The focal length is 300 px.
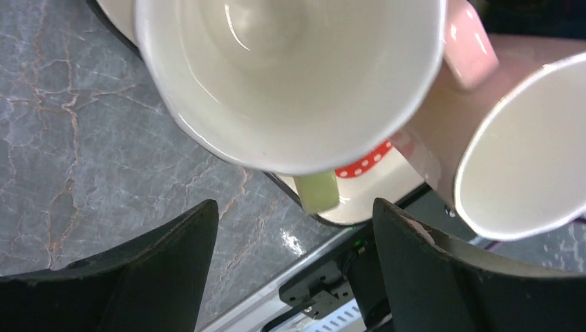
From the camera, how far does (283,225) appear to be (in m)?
0.266

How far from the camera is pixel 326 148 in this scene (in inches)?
3.90

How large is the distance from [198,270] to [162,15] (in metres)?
0.089

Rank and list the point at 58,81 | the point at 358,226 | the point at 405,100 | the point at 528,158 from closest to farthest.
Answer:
the point at 405,100 < the point at 528,158 < the point at 58,81 < the point at 358,226

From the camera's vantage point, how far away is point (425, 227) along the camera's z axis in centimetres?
10.4

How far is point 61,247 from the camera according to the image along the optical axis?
239mm

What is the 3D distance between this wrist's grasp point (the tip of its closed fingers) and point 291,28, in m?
0.105

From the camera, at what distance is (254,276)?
29.4 centimetres

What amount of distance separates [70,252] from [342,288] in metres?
0.252

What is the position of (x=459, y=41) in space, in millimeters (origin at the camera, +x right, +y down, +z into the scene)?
(54, -42, 99)

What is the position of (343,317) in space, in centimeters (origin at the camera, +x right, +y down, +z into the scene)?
(5.4, 17.7, 35.1)

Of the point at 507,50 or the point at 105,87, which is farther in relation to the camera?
the point at 105,87

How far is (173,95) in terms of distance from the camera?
0.265 ft

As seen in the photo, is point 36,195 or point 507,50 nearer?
point 507,50

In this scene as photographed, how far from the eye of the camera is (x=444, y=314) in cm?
7.5

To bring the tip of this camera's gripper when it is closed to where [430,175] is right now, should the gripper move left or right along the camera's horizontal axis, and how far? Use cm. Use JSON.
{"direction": "right", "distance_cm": 6.3}

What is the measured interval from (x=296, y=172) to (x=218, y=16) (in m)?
0.116

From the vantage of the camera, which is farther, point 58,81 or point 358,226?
point 358,226

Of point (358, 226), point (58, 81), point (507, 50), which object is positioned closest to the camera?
point (507, 50)

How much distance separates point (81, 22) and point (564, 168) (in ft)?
0.847

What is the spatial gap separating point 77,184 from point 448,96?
242 mm

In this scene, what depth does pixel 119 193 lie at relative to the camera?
223 mm

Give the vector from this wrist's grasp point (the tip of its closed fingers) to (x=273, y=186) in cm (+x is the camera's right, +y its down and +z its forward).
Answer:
(-1.7, -0.3, 9.3)

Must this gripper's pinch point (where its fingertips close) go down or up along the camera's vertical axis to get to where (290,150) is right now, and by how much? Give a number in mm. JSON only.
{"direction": "up", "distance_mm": 24}

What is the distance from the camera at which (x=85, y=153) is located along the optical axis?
0.203 metres

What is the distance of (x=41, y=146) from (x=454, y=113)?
244 mm

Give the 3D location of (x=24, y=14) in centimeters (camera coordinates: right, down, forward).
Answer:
(-14.6, -8.1, 15.9)
